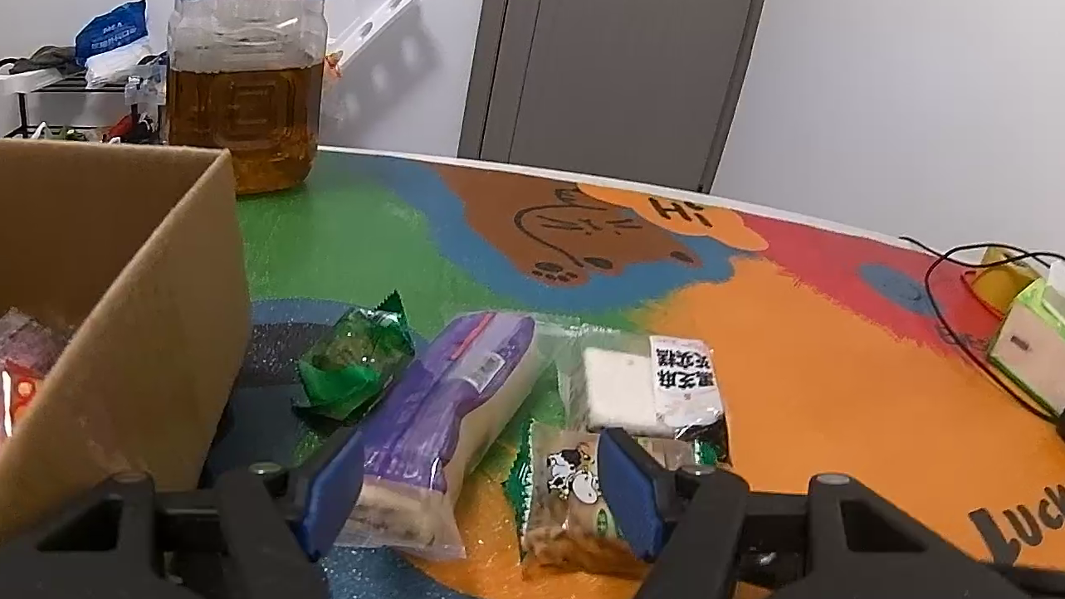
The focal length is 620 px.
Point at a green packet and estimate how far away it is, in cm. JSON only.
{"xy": [352, 362], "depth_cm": 21.9}
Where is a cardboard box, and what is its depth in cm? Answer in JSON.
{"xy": [158, 321], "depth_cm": 13.8}
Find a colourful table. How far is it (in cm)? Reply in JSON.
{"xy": [861, 370], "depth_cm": 33.0}
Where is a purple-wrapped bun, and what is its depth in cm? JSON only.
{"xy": [439, 428], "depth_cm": 19.4}
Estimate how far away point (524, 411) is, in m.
0.258
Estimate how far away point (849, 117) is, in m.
1.264
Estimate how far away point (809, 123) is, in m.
1.433
